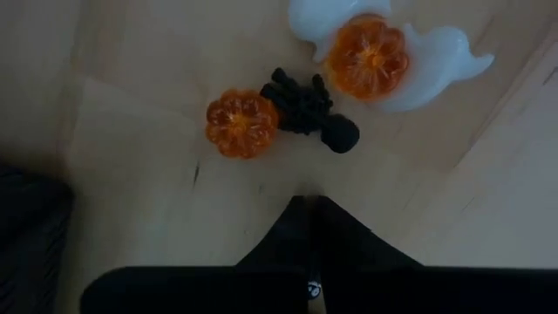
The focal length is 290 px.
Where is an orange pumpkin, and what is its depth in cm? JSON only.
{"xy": [241, 123], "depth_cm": 8.3}
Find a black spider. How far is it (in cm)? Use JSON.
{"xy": [306, 107], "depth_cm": 8.3}
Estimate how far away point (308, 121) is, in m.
0.09
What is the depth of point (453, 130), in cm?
9.7
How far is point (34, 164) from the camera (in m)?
0.10
